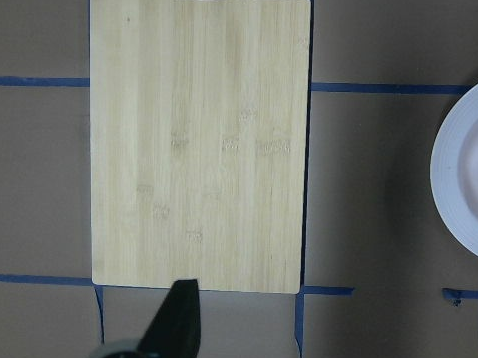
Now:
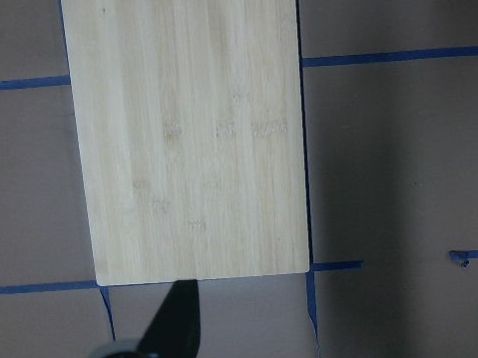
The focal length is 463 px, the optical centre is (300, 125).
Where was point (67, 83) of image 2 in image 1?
[86, 85]
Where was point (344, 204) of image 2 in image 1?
[340, 230]
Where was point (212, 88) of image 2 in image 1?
[222, 102]
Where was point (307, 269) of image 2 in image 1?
[298, 291]
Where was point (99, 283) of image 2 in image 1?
[94, 282]
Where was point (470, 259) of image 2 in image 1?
[462, 299]
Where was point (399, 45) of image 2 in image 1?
[408, 78]
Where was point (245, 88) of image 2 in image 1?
[254, 106]
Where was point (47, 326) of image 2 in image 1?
[40, 318]
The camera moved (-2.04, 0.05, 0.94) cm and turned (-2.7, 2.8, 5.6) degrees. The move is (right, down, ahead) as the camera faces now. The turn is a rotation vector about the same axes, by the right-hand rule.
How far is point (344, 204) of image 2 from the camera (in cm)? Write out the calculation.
Match in image 1: (340, 230)
Lens distortion: small
Corrected for the turn = (340, 230) rotated by (2.7, -2.8, -5.6) degrees = (326, 204)
Parallax in x = 326 - 344 = -18 px
Pixels from centre = 326 - 300 = 26 px
Depth = (focal length × move right - pixels from centre × move ahead) / parallax = (463 × (-2.04) - 26 × 0.94) / (-18) = (-944.52 - 24.44) / (-18) = -968.96 / (-18) = 53.8 cm
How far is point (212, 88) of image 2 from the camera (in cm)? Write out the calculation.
Match in image 1: (222, 102)
Lens distortion: small
Corrected for the turn = (222, 102) rotated by (2.7, -2.8, -5.6) degrees = (195, 89)
Parallax in x = 195 - 212 = -17 px
Pixels from centre = 195 - 300 = -105 px
Depth = (focal length × move right - pixels from centre × move ahead) / parallax = (463 × (-2.04) - (-105) × 0.94) / (-17) = (-944.52 - (-98.7)) / (-17) = -845.82 / (-17) = 49.8 cm
